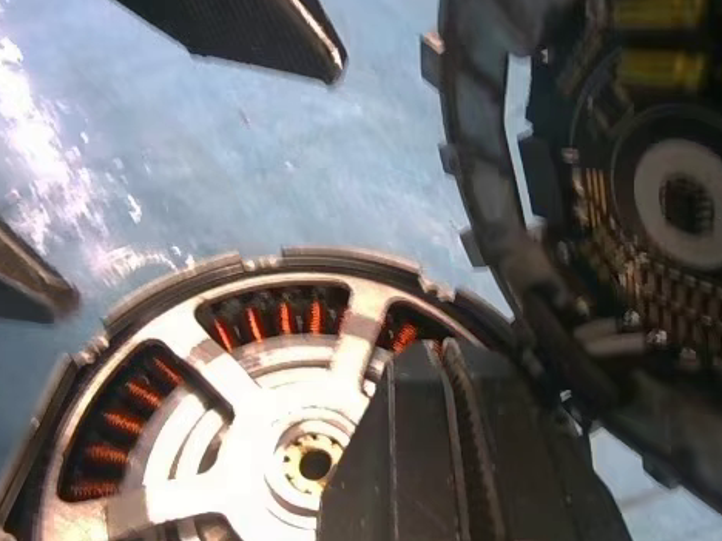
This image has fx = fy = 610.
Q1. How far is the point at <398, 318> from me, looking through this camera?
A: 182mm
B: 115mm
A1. B

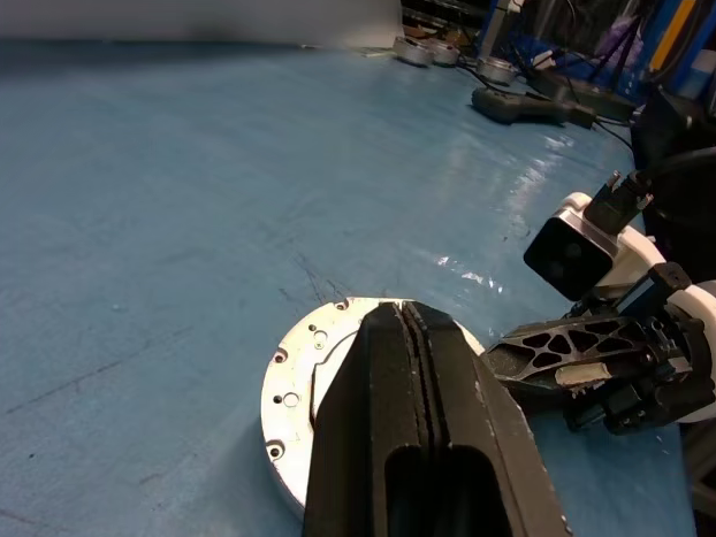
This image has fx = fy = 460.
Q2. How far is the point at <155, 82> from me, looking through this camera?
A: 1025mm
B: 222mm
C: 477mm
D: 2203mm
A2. C

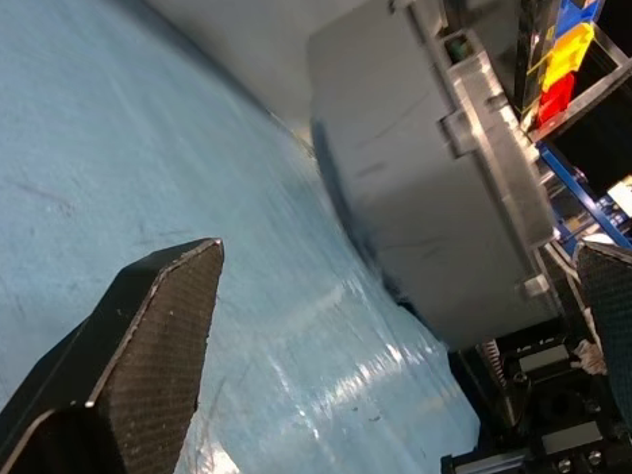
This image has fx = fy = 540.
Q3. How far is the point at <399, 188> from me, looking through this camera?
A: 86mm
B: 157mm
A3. A

